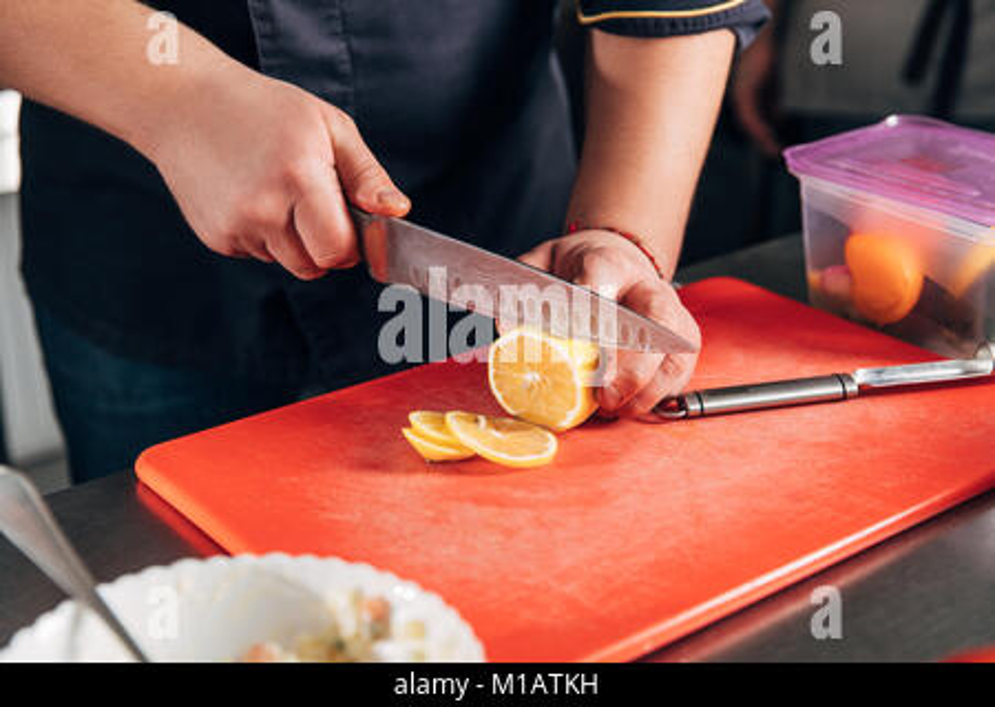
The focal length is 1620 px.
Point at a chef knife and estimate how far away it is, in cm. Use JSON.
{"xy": [505, 288], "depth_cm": 91.3}
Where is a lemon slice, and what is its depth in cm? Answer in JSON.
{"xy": [503, 438], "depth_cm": 90.4}
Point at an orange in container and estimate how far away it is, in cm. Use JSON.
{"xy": [883, 277], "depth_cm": 105.7}
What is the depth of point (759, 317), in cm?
109.2
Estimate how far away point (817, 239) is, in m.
1.118
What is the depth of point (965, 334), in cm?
103.1
